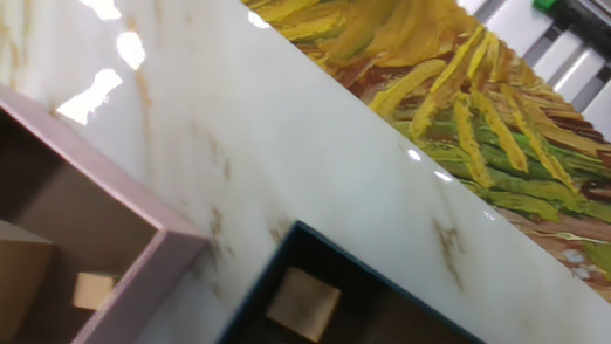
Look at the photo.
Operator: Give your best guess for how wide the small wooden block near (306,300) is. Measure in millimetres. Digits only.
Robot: 32
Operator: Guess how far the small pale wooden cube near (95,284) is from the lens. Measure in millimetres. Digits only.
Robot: 294
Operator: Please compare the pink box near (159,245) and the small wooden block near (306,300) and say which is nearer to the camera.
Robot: pink box
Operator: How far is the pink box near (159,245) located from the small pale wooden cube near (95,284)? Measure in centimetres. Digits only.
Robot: 7.2
